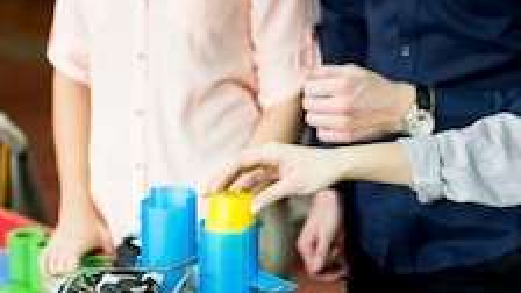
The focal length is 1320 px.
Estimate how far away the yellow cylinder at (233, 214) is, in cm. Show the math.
Edge pixels: (204, 216), (256, 216)
Actual size ≈ 5.0 cm
Size in pixels = 256 - 204 = 52 px
Depth = focal length * actual size / size in pixels = 1320 * 5.0 / 52 = 126.9 cm
